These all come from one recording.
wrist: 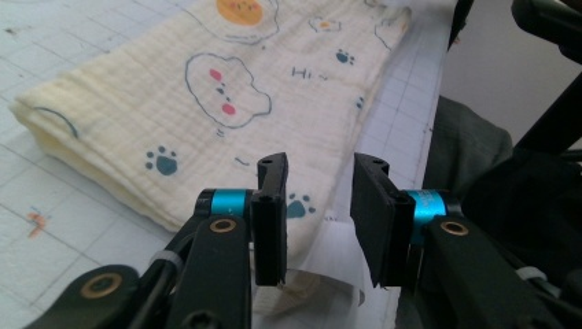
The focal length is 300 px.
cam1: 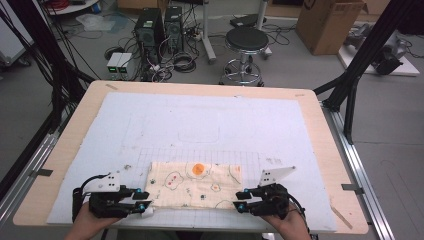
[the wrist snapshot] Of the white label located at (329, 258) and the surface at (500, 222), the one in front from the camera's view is the white label located at (329, 258).
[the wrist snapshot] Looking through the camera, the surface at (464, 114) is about 0.356 m away.
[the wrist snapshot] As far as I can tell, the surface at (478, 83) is 0.862 m from the camera.
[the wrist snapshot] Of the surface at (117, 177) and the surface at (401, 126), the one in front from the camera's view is the surface at (117, 177).
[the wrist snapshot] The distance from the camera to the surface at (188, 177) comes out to 0.146 m.
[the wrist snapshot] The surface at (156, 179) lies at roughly 0.139 m from the camera.
